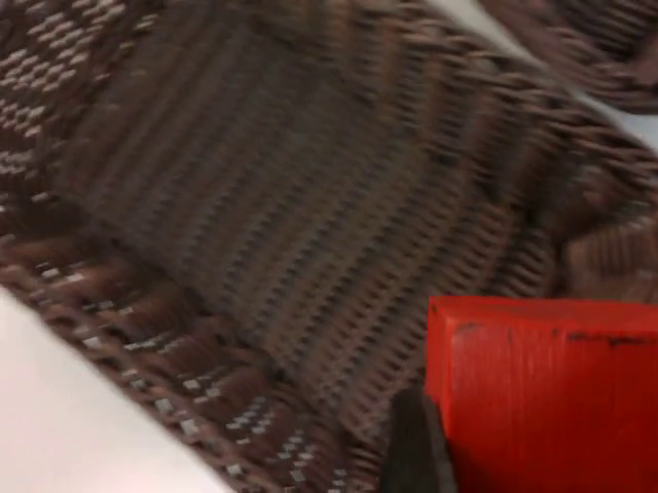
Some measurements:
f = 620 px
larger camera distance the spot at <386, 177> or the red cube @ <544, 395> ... the spot at <386, 177>
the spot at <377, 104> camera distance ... 283 mm
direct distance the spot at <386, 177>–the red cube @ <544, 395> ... 192 mm
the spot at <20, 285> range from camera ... 242 mm
